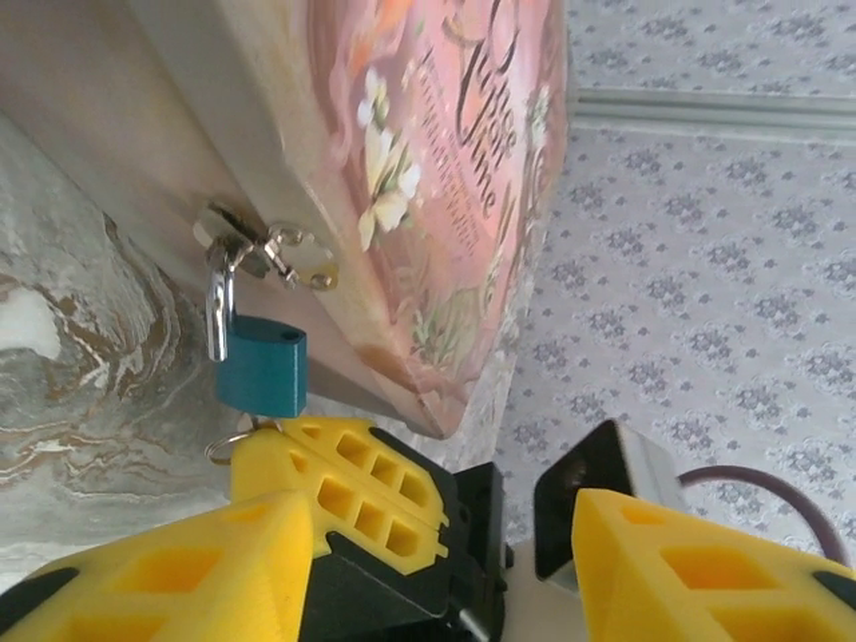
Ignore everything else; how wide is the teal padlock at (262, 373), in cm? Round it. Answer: 2 cm
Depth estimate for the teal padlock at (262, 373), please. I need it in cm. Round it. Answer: 14 cm
